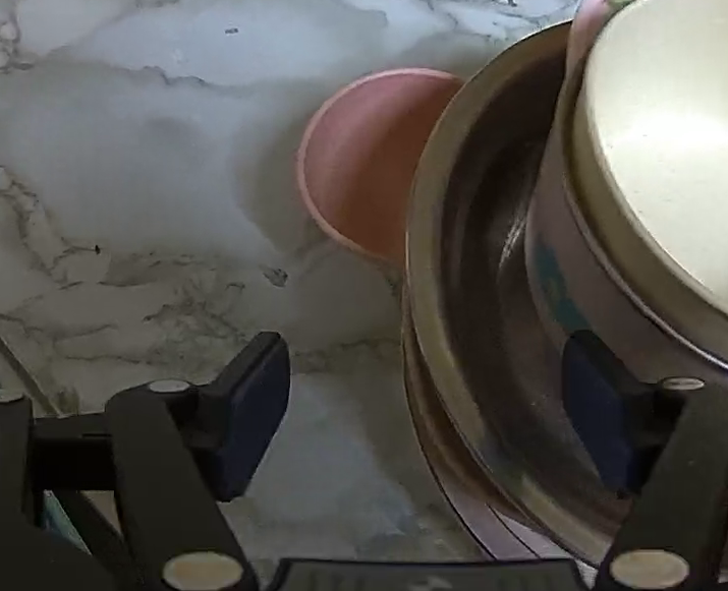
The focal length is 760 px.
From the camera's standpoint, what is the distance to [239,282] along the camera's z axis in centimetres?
28.6

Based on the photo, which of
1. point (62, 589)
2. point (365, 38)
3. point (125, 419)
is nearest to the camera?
point (62, 589)

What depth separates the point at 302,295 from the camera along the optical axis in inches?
11.20

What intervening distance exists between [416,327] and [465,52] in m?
0.202

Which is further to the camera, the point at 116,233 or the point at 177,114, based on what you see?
the point at 177,114

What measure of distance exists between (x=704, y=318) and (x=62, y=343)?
21.8cm

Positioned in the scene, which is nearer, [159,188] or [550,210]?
[550,210]

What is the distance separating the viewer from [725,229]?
0.691 feet

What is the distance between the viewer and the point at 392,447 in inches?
10.25

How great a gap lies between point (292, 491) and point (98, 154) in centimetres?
16.2

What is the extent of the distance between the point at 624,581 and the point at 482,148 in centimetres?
16.8

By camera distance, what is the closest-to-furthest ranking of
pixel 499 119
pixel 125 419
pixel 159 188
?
pixel 125 419 → pixel 499 119 → pixel 159 188

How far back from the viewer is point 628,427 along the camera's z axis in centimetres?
10.1

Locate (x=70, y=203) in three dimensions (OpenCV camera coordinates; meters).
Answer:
(-0.120, -0.034, 0.297)

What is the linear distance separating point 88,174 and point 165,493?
0.832 ft

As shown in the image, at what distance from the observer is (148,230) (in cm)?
29.3

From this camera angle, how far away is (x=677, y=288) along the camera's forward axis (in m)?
0.153

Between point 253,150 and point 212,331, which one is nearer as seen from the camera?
point 212,331

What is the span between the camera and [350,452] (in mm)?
259

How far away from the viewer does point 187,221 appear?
0.296 meters

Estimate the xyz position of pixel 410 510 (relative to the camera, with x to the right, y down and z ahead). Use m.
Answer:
(0.015, 0.072, 0.250)

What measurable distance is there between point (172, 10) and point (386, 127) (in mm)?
160

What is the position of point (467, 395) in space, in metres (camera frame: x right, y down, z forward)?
(0.025, 0.024, 0.183)
